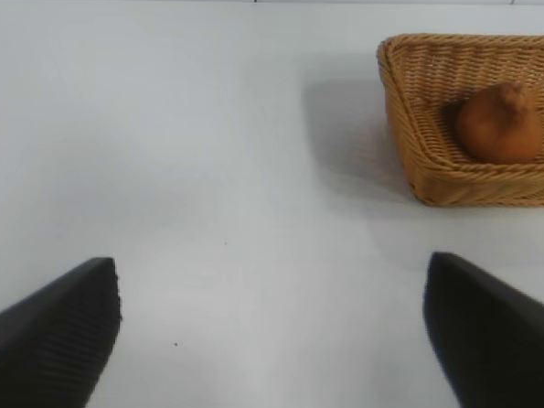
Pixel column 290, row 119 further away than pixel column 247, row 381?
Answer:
Yes
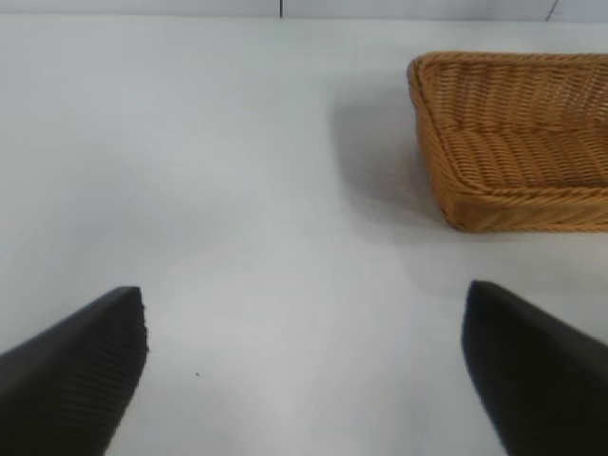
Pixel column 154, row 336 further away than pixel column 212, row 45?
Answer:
No
